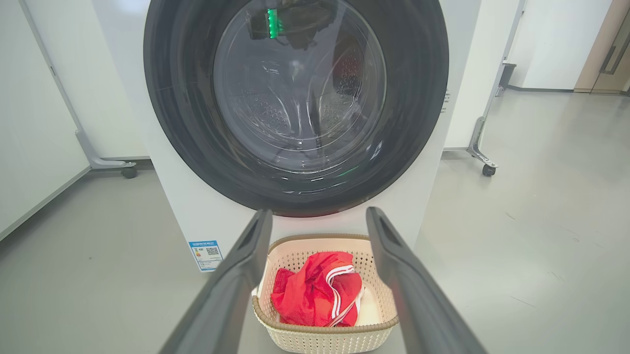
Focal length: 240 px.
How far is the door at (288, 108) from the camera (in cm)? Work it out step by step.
Real size ~ 44.6 cm
Endpoints: (153, 108), (440, 108)
Size in pixels = 440 - 153 = 287 px
Depth = focal length * real size / size in pixels = 240 * 44.6 / 287 = 37.3 cm
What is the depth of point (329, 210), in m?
0.47
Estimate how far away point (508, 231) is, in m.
0.74
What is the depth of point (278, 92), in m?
0.44
